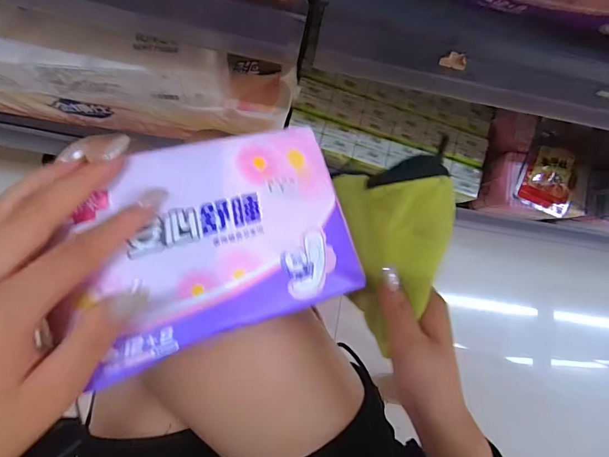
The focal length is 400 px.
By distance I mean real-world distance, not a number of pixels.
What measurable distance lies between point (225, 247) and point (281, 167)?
0.196 ft

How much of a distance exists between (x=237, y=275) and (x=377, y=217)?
116mm

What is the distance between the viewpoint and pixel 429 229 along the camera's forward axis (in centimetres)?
27.1

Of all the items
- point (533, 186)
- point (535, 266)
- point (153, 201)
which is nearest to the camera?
point (153, 201)

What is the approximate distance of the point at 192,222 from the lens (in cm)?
20.7

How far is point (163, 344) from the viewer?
0.191 metres

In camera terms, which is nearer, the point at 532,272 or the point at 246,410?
the point at 246,410

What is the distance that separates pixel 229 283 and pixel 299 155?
90 mm

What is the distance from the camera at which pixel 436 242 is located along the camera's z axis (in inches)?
10.71

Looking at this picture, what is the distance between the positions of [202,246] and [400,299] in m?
0.137

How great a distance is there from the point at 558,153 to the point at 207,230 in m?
0.625

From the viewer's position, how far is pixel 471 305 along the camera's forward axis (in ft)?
5.916

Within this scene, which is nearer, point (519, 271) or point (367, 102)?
point (367, 102)

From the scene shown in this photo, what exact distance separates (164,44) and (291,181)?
0.282m

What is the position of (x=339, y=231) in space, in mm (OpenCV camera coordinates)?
(22, 2, 247)

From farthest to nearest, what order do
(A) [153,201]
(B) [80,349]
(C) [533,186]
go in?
(C) [533,186], (A) [153,201], (B) [80,349]

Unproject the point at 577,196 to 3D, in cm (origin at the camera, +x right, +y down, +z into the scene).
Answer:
(42.6, -5.0, 62.2)

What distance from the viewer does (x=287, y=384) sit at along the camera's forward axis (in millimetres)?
328

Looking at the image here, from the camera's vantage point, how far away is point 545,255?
1280 millimetres

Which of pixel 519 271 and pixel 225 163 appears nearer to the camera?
pixel 225 163

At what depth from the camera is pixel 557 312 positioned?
1.506 meters

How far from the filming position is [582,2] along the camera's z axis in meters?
0.286

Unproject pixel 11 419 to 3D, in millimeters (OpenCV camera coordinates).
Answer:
(-118, 77, 161)
